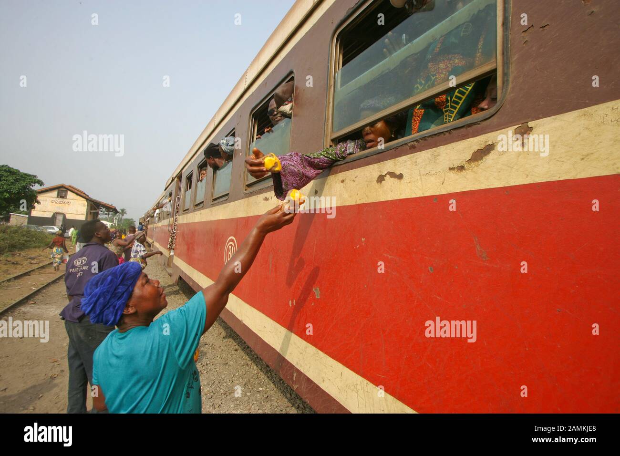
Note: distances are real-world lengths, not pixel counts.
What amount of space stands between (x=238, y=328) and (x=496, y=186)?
9.06 feet

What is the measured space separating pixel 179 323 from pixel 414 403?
107 centimetres

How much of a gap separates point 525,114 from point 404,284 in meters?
0.82

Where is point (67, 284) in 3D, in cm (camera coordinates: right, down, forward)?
(-221, 51, 253)

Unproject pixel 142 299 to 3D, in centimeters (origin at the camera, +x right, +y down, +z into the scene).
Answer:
(-77, 33, 127)

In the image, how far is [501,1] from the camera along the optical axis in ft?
3.71

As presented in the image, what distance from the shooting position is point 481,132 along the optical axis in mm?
1112

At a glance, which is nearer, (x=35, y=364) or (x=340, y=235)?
(x=340, y=235)

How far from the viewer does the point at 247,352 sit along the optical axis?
404 centimetres

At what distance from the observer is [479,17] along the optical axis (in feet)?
3.95

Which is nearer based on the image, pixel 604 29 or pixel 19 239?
pixel 604 29

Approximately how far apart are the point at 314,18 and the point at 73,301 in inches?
123

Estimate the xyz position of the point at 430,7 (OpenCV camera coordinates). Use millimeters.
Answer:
(613, -1118, 1406)

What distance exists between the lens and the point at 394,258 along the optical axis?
4.52 feet

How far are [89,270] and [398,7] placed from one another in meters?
3.13

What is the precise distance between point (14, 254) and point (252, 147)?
18506 mm

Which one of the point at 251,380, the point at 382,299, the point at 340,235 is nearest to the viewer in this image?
the point at 382,299

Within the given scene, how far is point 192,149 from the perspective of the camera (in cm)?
662

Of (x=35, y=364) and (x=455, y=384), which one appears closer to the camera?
(x=455, y=384)

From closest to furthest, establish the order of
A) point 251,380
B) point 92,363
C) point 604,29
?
point 604,29
point 92,363
point 251,380

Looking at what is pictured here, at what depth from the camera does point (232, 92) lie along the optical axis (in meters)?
4.10

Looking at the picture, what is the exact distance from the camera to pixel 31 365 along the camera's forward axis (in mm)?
3875

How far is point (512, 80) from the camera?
3.47 ft
